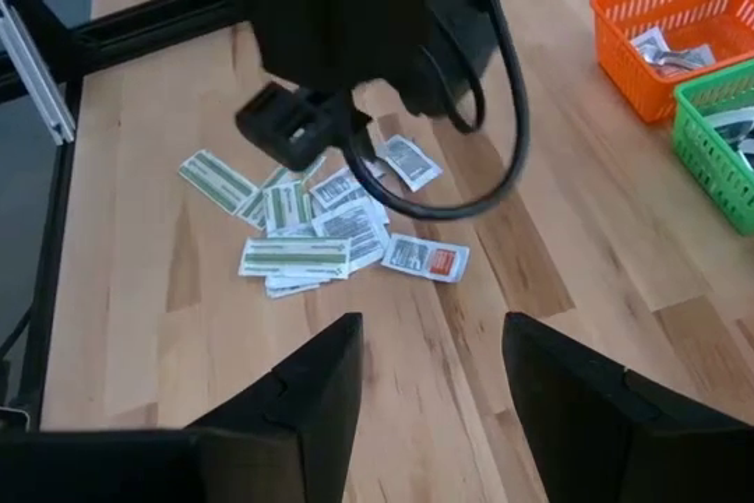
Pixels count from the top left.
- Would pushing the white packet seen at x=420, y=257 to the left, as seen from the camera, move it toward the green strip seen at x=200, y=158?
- Yes.
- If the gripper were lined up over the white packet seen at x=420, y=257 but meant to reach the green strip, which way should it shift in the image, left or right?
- Left.
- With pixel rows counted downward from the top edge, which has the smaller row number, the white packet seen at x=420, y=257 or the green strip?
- The green strip.
